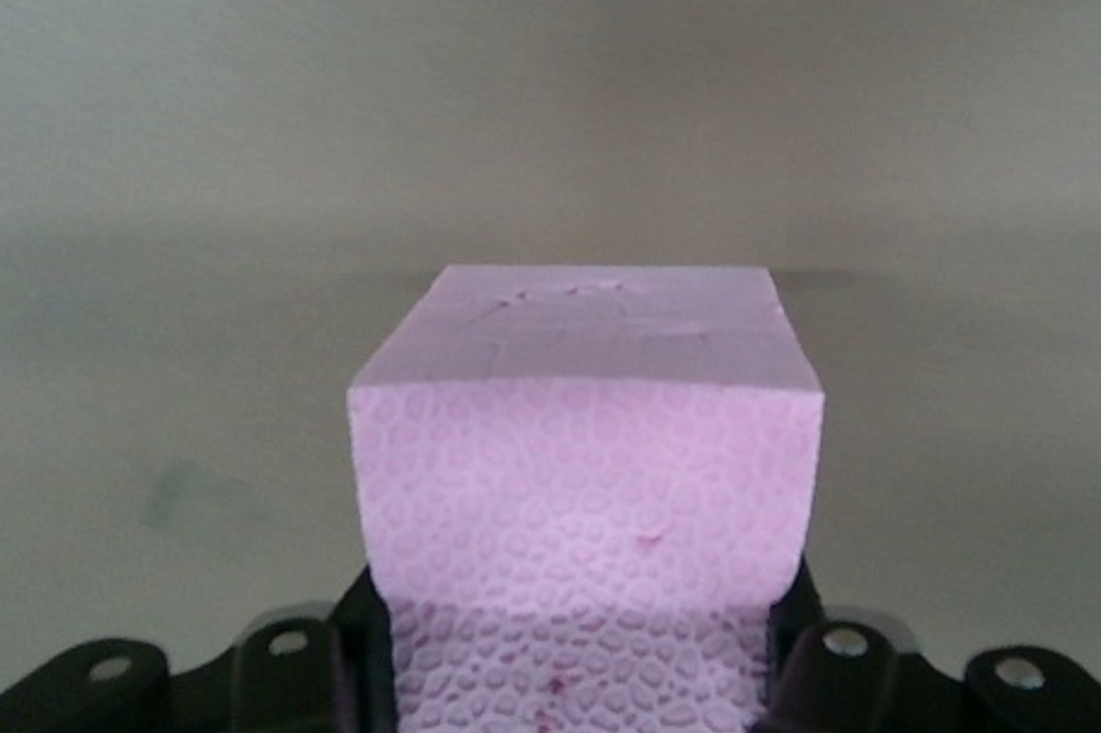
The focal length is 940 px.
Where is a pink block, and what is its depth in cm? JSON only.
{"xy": [584, 443], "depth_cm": 12.1}
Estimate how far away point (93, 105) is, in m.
0.207
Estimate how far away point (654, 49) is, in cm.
20.6
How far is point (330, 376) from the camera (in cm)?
21.8
